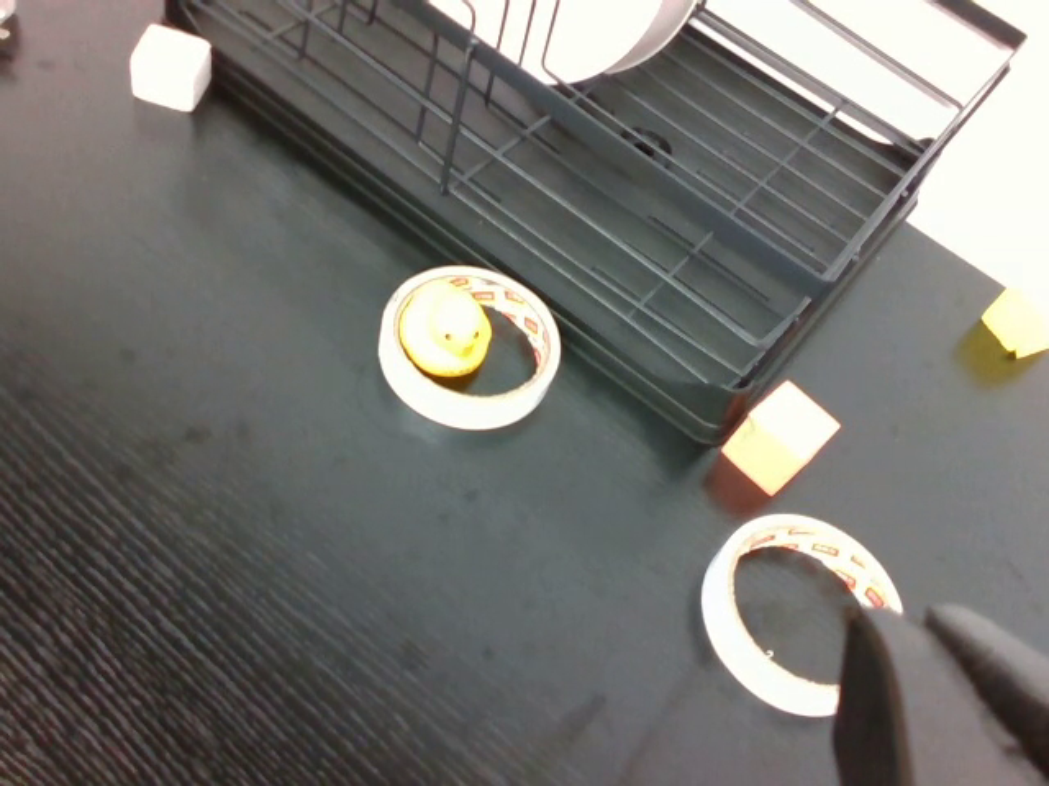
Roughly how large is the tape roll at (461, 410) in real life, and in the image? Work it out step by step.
Real span: about 9.2 cm
Edge pixels: (385, 307), (548, 388)
Apparent span = sqrt((548 - 385)^2 + (388 - 307)^2) = 182 px
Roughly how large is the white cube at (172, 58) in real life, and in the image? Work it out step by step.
Real span: about 4.2 cm
Edge pixels: (159, 103), (181, 31)
Apparent span = sqrt((181 - 159)^2 + (103 - 31)^2) = 75 px
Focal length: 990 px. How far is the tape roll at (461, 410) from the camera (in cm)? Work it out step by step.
Distance = focal length * real span / apparent span = 990 * 9.2 / 182 = 50.0 cm
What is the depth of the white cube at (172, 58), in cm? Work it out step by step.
Distance = focal length * real span / apparent span = 990 * 4.2 / 75 = 55.4 cm
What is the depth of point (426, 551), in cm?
45.4
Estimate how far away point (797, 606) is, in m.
0.489
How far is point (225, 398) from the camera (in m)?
0.471
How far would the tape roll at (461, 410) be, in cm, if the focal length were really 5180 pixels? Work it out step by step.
Distance = focal length * real span / apparent span = 5180 * 9.2 / 182 = 261.8 cm
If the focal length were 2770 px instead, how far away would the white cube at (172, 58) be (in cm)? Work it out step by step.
Distance = focal length * real span / apparent span = 2770 * 4.2 / 75 = 155.1 cm
